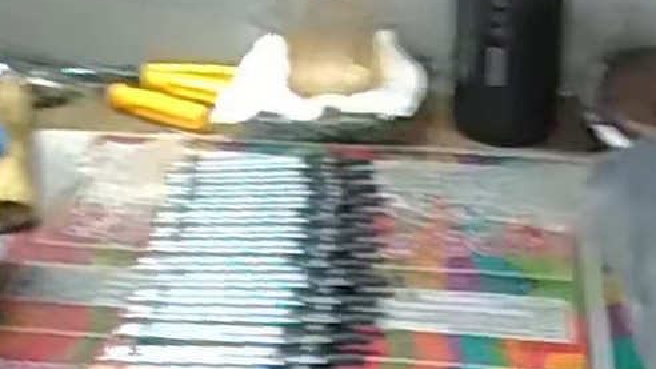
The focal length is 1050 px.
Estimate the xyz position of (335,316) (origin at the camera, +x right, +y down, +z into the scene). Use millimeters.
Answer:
(3, 59, 477)

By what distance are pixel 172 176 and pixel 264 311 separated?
0.12 meters

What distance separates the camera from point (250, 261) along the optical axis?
51.2 centimetres

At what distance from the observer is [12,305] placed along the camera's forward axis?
0.50m

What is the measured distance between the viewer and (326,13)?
2.042 feet

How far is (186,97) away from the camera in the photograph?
26.18 inches

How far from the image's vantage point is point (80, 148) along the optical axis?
2.022 feet

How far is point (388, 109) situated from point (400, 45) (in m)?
0.07

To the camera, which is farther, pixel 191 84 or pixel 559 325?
pixel 191 84

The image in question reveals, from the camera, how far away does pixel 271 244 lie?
0.52 metres

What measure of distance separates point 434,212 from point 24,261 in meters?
0.21

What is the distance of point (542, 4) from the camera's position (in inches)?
22.78

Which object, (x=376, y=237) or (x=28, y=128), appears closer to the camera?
(x=376, y=237)

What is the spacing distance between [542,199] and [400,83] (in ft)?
0.41

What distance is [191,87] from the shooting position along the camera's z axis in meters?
0.67

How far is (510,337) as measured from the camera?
47.2 centimetres

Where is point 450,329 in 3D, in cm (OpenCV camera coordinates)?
(5.4, 6.5, 47.4)

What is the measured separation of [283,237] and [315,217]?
0.075 feet

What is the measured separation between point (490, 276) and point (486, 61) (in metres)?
0.14

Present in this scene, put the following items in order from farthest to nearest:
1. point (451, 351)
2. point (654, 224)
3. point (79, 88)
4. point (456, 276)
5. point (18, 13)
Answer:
point (18, 13), point (79, 88), point (456, 276), point (451, 351), point (654, 224)

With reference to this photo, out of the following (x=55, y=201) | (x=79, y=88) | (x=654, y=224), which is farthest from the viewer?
(x=79, y=88)

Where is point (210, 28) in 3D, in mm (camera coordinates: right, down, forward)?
(-77, -102, 680)
